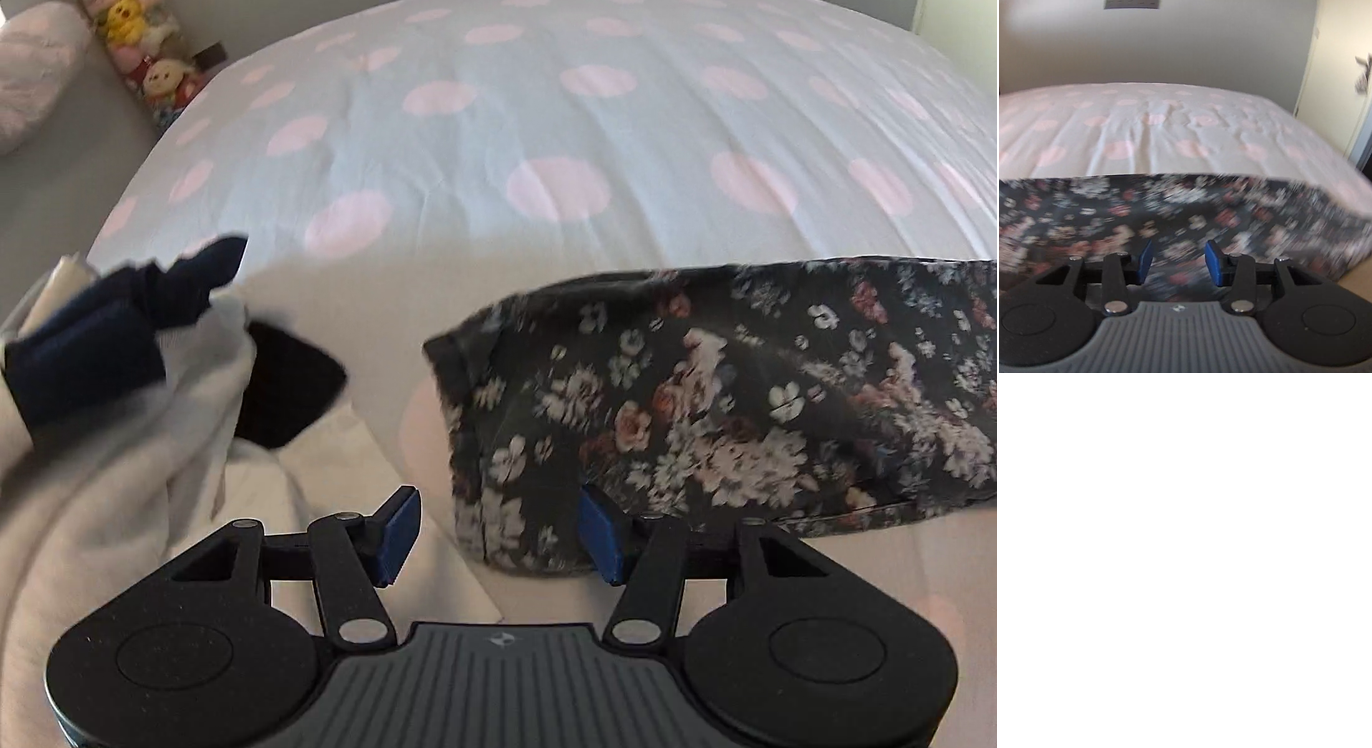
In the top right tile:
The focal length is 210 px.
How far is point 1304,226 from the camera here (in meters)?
0.28

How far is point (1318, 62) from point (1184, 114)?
71.11 inches

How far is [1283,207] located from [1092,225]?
0.28 meters

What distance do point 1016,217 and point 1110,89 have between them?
697 millimetres

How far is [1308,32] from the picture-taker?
4.600 ft

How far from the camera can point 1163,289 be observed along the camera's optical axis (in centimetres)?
18.9

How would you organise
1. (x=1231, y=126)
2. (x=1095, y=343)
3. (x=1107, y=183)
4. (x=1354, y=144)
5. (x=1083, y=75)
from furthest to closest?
(x=1083, y=75) → (x=1354, y=144) → (x=1231, y=126) → (x=1107, y=183) → (x=1095, y=343)

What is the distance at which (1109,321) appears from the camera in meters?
0.05

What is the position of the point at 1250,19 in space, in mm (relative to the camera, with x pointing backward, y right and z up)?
(-1341, 556, 1402)

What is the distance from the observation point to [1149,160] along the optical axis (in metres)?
0.37

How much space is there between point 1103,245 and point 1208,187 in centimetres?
17.3

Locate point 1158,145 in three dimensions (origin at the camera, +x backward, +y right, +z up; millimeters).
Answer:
(-420, -53, 82)

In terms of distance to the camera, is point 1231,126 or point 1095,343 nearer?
point 1095,343

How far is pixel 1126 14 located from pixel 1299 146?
1.59 meters

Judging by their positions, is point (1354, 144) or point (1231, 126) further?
point (1354, 144)

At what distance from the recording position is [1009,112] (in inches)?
21.26

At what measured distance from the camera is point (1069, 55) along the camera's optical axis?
1.31 meters

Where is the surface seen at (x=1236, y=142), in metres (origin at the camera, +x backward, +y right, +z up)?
(-0.484, 0.117, 0.104)

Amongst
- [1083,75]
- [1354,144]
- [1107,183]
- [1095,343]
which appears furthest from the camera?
[1083,75]

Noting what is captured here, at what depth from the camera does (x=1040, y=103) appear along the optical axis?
609mm

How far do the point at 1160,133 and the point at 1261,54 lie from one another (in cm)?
166.0

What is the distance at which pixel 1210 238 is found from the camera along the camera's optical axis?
0.25m
